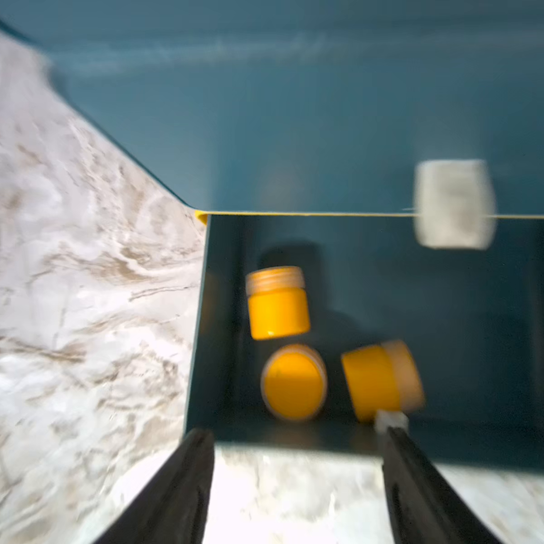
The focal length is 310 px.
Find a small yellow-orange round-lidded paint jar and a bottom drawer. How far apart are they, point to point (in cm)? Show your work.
Small yellow-orange round-lidded paint jar: at (275, 286), depth ≈ 16.4 cm
Bottom drawer: at (511, 320), depth ≈ 18.3 cm
Difference across the image ≈ 14.2 cm
Depth difference = 18.3 - 16.4 = 1.9 cm
Total distance = sqrt(difference across the image^2 + depth difference^2) = sqrt(14.2^2 + 1.9^2) = 14.3 cm
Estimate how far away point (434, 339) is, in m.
0.186
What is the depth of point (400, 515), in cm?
8.2
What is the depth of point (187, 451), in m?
0.082
